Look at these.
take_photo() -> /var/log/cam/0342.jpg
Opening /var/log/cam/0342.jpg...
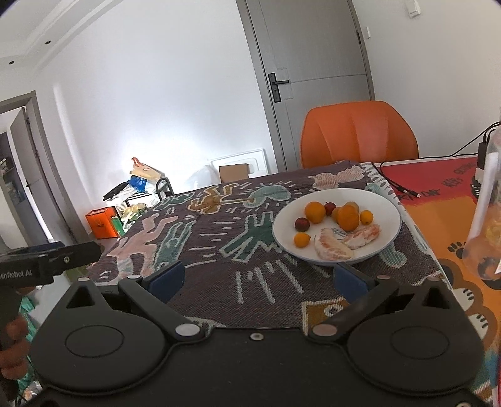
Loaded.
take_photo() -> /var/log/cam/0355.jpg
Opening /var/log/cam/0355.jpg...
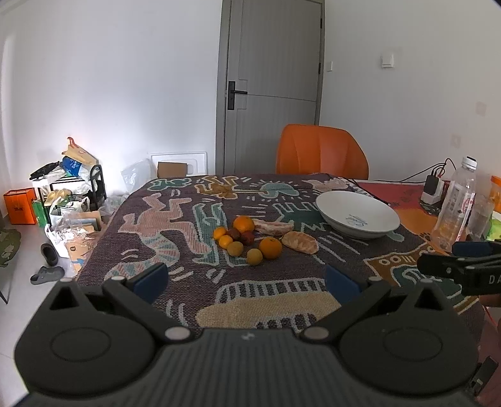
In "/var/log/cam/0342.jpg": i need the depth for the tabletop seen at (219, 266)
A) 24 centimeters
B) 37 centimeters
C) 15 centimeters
B
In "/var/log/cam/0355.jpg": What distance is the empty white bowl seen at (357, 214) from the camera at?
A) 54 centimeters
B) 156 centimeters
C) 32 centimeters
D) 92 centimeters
A
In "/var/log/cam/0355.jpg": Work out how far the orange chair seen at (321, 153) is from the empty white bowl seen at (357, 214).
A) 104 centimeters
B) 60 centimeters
B
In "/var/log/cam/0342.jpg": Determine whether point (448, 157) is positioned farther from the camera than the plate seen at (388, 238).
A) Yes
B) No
A
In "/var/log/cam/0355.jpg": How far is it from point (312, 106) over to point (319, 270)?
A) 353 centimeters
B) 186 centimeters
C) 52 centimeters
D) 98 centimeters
B
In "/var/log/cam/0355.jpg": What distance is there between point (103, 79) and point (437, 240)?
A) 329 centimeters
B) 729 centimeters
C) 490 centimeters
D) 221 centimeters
D
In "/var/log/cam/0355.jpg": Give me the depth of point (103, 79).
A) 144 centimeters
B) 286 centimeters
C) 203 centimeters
A
